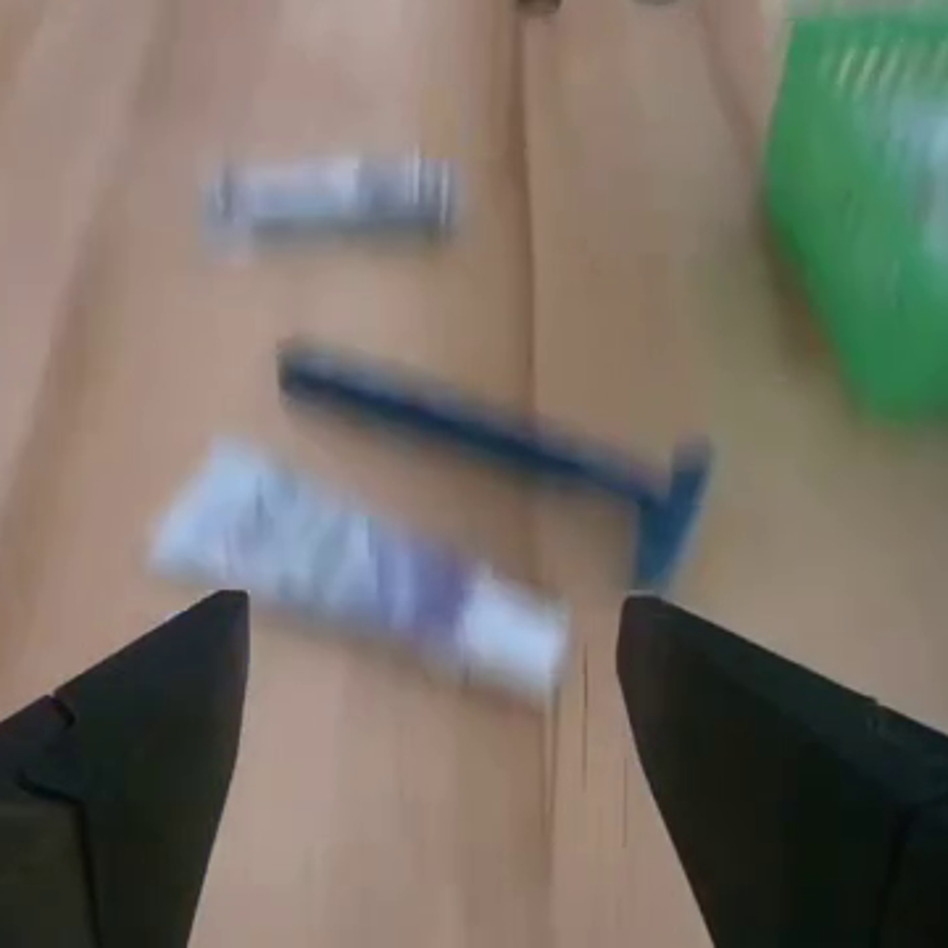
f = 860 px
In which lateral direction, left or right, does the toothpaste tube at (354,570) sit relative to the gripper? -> Left, that's it.
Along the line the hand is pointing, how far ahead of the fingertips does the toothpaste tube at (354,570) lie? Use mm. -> The toothpaste tube at (354,570): 78 mm.
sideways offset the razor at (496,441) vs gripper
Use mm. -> For the razor at (496,441): 21 mm right.
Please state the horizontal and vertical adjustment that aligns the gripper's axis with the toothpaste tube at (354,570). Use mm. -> It's 14 mm left and 31 mm down in the gripper's frame.
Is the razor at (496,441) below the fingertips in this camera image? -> No.
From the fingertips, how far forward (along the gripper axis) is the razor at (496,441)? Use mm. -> 106 mm or so.
